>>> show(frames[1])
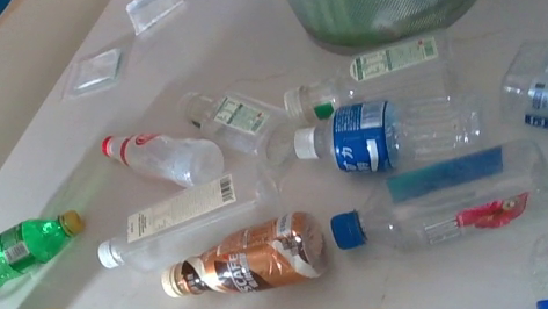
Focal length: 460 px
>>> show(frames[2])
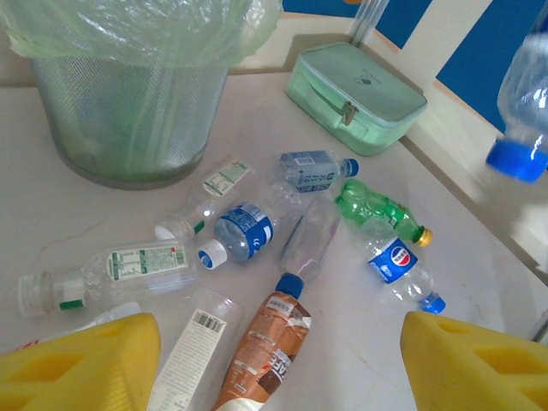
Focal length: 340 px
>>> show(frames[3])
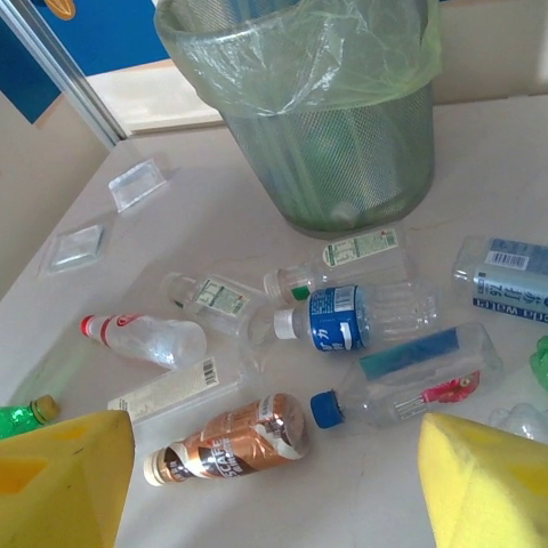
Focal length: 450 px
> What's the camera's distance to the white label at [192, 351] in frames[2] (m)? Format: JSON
{"answer_m": 0.299}
